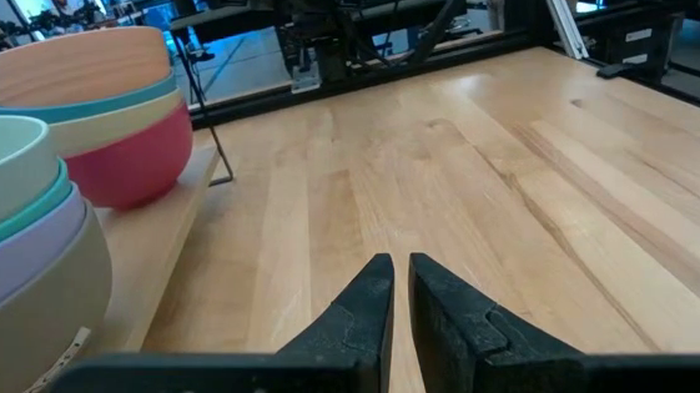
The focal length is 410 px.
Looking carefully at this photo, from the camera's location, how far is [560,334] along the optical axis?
22.2 cm

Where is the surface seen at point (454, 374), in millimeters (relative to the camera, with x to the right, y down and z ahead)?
(18, 31, 68)

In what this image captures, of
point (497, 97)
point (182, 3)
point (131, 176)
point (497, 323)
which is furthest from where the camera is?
point (182, 3)

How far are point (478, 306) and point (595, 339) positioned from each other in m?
0.189

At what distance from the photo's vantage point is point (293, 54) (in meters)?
0.737

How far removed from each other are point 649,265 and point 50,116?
425mm

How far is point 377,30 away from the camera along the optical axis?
101.6cm

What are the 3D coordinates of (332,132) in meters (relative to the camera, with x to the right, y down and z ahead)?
(-0.023, -0.088, 0.563)

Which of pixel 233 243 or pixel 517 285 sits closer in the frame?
pixel 517 285

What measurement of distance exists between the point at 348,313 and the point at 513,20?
813 millimetres

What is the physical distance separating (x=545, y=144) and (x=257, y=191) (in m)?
0.314

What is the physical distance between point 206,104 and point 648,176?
27.83 inches

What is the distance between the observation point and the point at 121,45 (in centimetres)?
32.1

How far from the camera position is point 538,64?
0.618 metres

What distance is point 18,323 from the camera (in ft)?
0.573

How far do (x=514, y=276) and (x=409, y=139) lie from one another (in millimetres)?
257

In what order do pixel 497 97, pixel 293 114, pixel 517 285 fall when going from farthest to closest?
1. pixel 293 114
2. pixel 497 97
3. pixel 517 285

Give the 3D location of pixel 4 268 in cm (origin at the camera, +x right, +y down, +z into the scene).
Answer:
(-13.8, 2.9, 16.6)

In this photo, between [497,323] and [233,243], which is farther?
[233,243]

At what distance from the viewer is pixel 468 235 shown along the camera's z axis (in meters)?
0.315

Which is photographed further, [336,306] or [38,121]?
[38,121]

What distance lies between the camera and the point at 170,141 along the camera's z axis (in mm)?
366

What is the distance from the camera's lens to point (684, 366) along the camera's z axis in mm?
33
